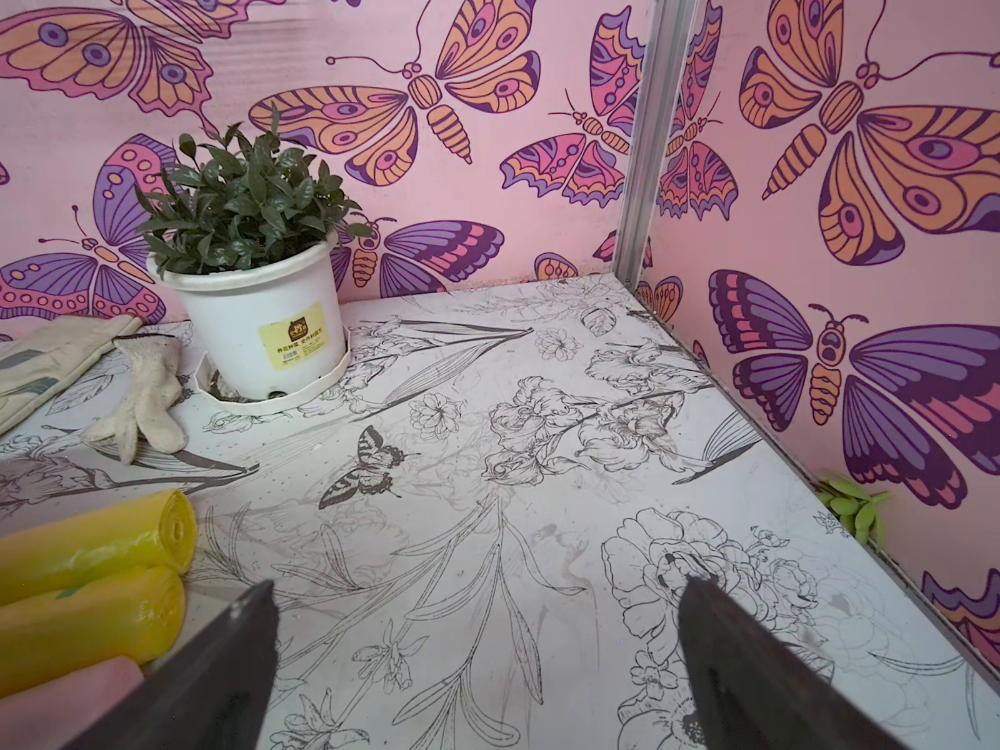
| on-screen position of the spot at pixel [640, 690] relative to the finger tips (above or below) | below |
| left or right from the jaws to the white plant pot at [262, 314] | left |
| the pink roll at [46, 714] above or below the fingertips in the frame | below |
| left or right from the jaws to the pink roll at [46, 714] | left |
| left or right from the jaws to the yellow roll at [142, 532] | left |
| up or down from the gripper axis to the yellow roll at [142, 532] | down |
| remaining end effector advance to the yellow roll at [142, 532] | 13.9cm |
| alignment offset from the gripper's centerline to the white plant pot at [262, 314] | left: 20.0cm / down: 4.1cm |
